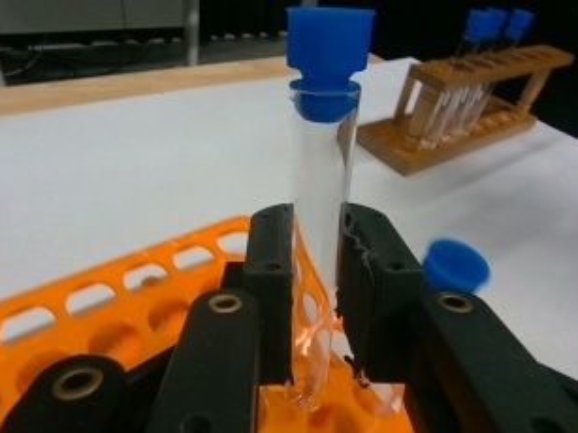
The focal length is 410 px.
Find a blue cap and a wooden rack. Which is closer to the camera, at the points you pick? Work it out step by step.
Blue cap: at (328, 31), depth ≈ 6.3 cm
Wooden rack: at (394, 140), depth ≈ 37.0 cm
Depths: 6.3 < 37.0
Answer: blue cap
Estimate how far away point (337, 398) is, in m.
0.142
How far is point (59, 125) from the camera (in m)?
0.332
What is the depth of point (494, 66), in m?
0.351
